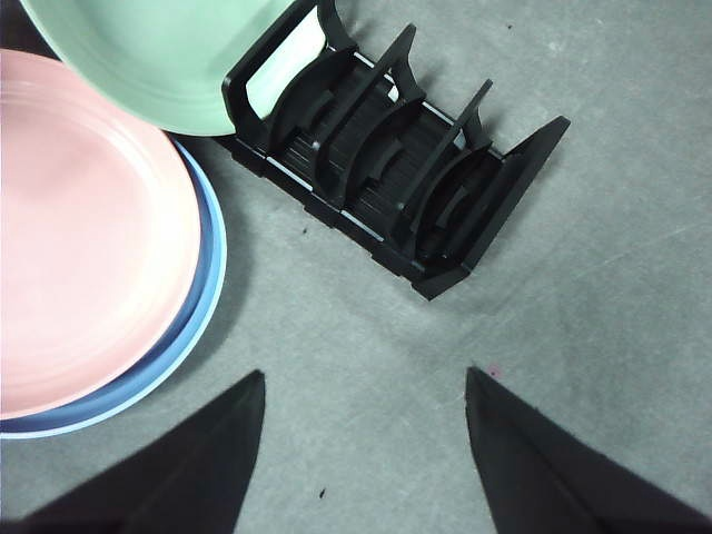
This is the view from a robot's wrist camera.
Q1. Pulling the blue plate located at <154, 367> to centre it in the picture: is the leading edge its left or right side?
A1. right

Q2. Which way should the blue plate located at <154, 367> slide to get closer to the centre of the photo, right or left?
A2. right

Q3. Drag the green plate located at <159, 56> horizontally toward the nearest side edge of the frame. Which of its sides is at the front, left or right?
A3. left

